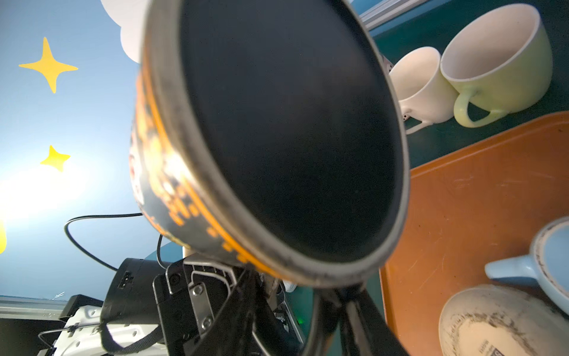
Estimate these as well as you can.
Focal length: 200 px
Measured in 3D, the distance from the point at (326, 319) to the point at (92, 261) is eighty centimetres.
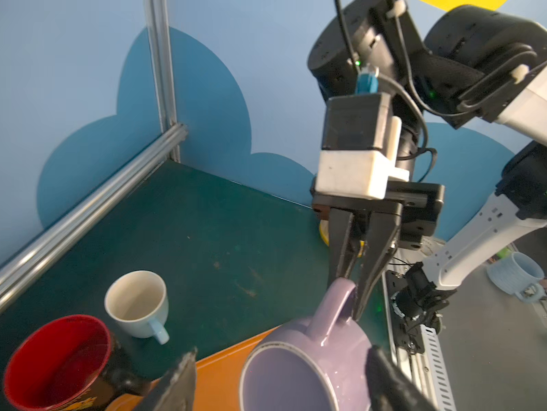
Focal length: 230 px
Measured in 3D, the distance from the point at (248, 293) to the point at (187, 384) is forty-five centimetres.
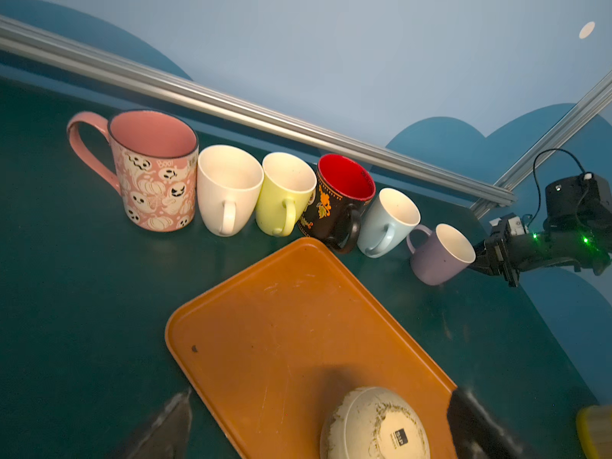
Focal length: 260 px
Measured in 3D, the distance from the point at (589, 292) to the point at (343, 418) is sixty-eight centimetres.
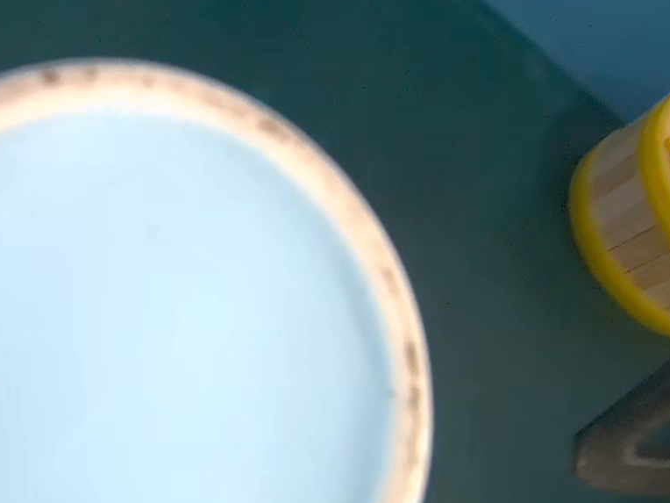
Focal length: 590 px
Measured in 3D, the distance from the point at (96, 321) to the point at (444, 236) is forty-four centimetres.
